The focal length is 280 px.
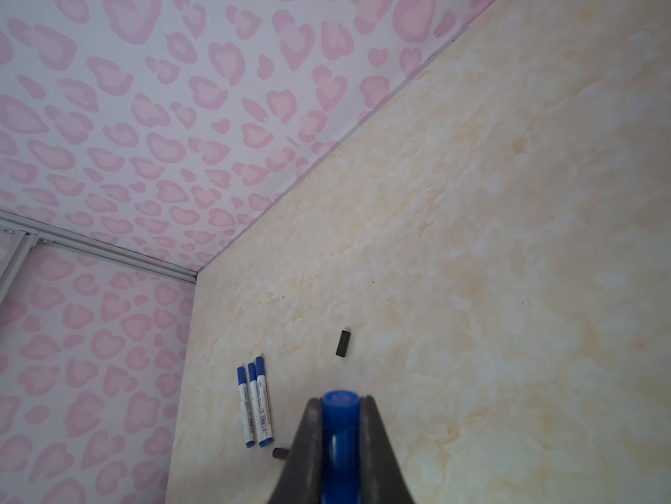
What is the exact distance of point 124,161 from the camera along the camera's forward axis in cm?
61.3

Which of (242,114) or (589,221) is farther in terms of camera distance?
(242,114)

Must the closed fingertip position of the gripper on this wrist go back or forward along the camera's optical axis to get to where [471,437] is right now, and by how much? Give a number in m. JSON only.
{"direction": "forward", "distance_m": 0.182}

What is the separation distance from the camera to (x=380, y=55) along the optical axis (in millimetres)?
507

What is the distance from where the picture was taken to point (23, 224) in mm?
685

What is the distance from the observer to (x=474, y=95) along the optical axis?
1.319 feet

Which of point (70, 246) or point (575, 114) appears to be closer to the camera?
point (575, 114)

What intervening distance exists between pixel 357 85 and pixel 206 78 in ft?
0.901

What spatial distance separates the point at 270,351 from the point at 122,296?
1.816 feet

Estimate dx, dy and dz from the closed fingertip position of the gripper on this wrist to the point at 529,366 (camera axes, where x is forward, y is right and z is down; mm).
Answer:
(169, 183, 50)

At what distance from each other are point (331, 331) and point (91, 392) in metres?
0.648

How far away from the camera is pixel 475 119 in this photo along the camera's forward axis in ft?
1.275

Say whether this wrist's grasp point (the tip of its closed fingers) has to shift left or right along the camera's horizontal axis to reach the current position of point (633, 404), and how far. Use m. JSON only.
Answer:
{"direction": "right", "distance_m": 0.229}

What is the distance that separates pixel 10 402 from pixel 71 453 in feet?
0.505

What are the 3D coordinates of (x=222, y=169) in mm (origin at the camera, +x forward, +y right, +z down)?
(659, -261, -178)

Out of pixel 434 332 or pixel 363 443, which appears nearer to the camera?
pixel 363 443

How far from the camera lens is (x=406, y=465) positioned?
1.011 ft

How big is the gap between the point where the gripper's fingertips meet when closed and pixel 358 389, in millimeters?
312

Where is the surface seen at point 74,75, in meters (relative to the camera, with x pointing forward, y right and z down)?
(0.481, -0.439, -0.278)

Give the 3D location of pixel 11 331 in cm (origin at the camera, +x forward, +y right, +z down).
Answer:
(62.2, -70.9, 16.1)

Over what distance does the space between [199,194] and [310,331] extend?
1.502 ft

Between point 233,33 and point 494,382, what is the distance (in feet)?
1.915

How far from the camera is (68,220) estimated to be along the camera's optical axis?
2.365ft

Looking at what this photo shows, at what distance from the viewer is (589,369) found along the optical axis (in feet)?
0.772

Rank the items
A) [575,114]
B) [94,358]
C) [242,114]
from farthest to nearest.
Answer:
[94,358] → [242,114] → [575,114]

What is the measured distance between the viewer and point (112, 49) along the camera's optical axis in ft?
1.505

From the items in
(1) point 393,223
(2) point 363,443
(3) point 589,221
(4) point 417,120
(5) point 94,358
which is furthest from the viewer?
(5) point 94,358
